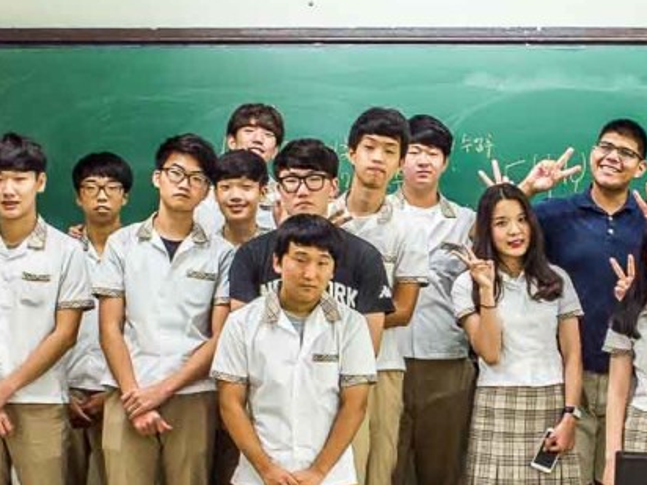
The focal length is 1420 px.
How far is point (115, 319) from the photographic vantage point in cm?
456

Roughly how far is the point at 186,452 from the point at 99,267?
2.11 feet

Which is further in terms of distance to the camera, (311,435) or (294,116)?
(294,116)

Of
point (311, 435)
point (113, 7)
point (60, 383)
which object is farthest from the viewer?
point (113, 7)

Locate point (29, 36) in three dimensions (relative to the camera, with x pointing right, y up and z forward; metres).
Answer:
(-1.09, 0.76, 5.63)

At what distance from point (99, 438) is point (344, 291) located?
1438 millimetres

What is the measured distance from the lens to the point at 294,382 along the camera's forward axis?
403cm

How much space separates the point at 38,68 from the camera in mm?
5652

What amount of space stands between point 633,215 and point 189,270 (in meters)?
1.49

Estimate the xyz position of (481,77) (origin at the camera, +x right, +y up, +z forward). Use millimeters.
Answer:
(588, 612, 5340)

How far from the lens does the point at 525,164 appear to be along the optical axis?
5.32 metres

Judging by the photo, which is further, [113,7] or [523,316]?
[113,7]

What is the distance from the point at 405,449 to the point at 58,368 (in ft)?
3.89

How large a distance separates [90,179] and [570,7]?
6.08 feet

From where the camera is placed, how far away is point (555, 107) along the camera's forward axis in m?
5.29

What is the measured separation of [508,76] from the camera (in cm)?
532

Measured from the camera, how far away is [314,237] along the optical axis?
3.97 meters

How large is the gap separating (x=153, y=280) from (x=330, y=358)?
78 centimetres

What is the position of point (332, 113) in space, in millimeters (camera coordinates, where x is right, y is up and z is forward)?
(37, 478, 5435)

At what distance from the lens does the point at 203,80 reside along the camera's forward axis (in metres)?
5.53

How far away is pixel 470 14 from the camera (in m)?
5.39

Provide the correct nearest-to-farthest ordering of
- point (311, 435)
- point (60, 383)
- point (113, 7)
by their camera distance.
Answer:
point (311, 435)
point (60, 383)
point (113, 7)
